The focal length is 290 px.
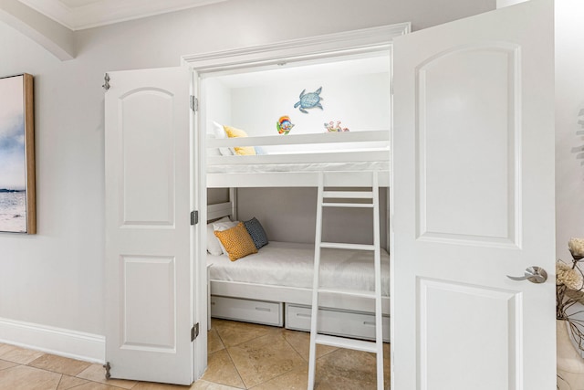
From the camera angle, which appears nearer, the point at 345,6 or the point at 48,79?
the point at 345,6

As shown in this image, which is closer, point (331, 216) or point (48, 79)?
point (48, 79)

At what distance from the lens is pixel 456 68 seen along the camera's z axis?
1.39 metres

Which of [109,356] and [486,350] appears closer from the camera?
[486,350]

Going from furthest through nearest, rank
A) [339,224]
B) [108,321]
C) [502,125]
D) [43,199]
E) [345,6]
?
[339,224] > [43,199] > [108,321] > [345,6] > [502,125]

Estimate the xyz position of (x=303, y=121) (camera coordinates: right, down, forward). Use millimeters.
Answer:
(162, -1047, 4125)

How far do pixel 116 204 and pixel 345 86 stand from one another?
3173 mm

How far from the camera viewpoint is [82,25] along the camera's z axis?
220cm

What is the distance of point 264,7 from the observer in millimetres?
1839

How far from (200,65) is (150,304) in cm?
164

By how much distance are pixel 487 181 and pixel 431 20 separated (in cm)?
93

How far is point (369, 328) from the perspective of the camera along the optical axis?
2.45 m

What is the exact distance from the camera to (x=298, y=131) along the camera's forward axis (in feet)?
13.6

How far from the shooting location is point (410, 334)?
1.51m

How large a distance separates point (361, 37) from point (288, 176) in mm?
1321

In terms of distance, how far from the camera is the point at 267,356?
7.57 feet

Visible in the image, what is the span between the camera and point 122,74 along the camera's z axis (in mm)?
1976

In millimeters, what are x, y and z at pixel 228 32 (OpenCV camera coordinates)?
(-413, -1059, 1898)

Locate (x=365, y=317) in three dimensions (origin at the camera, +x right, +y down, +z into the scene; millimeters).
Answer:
(620, 1032, 2457)

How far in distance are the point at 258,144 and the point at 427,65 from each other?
5.10 ft

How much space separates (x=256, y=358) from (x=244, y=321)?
635 mm

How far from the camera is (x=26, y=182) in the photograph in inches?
92.9

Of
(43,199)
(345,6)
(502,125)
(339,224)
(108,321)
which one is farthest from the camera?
(339,224)
